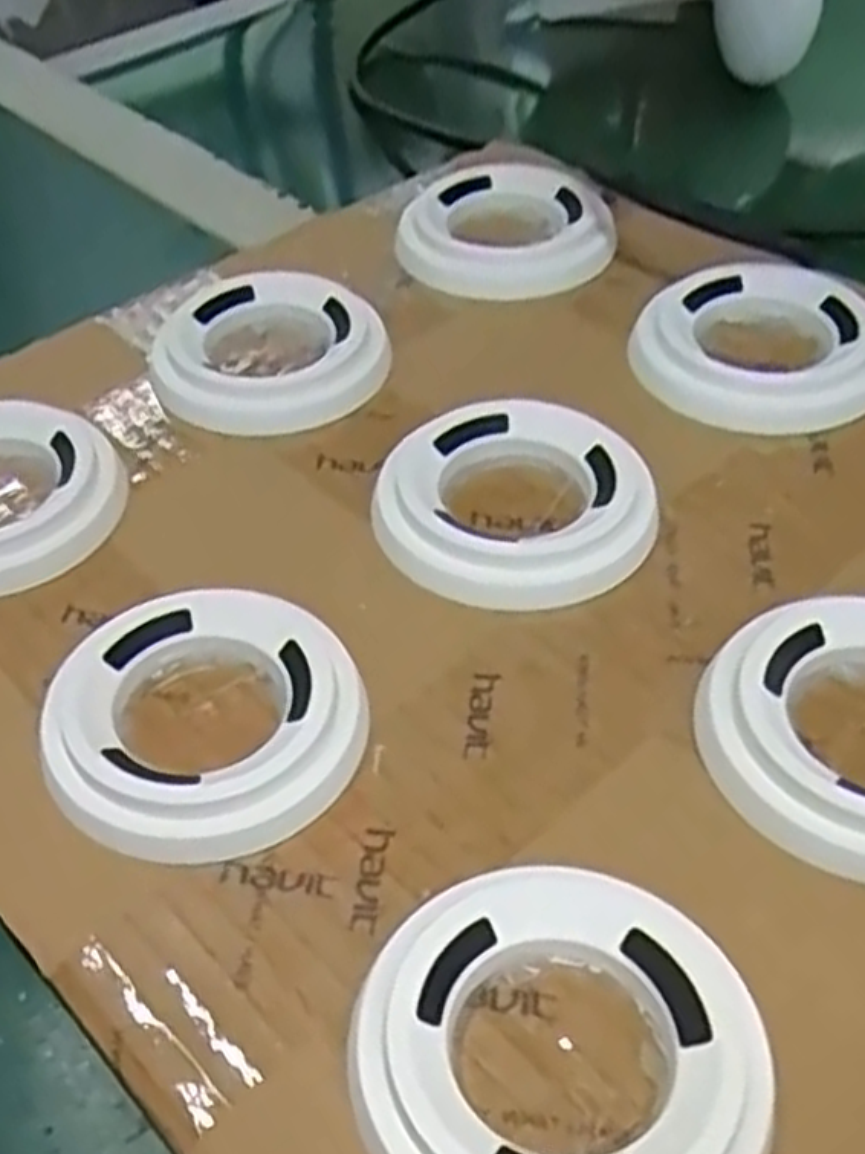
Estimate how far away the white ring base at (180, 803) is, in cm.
24.4
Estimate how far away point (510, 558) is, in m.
0.278
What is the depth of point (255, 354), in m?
0.329
